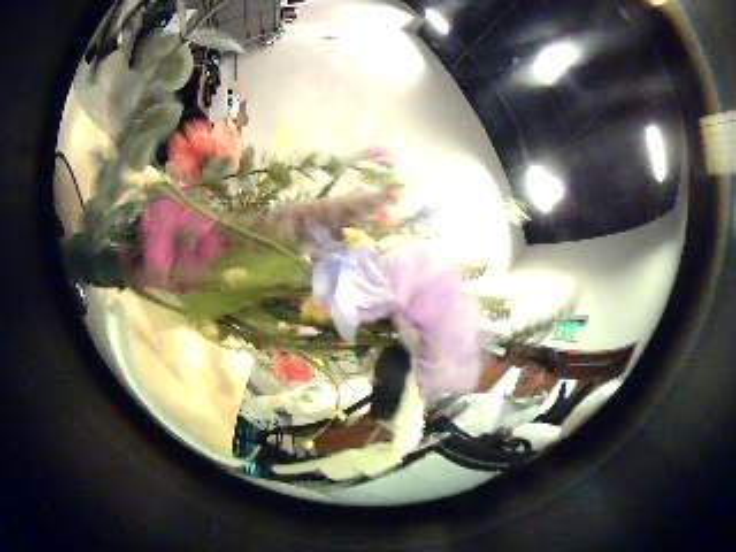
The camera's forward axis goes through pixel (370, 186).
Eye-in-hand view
- Find the distance between pixel x=389, y=100 and the camera.
- 1.71 m
- Find the distance between pixel x=242, y=86 and the camera.
- 1.26 m
- Find the distance between pixel x=408, y=127 and the camera.
- 1.68 m
- Find the distance between pixel x=336, y=97 and the camera.
- 1.52 m
- Find the distance between pixel x=339, y=104 and the camera.
- 1.51 m
- Find the distance between pixel x=325, y=120 and the camera.
- 1.42 m
- Guess how far pixel x=458, y=129 is from the lens.
- 1.93 m
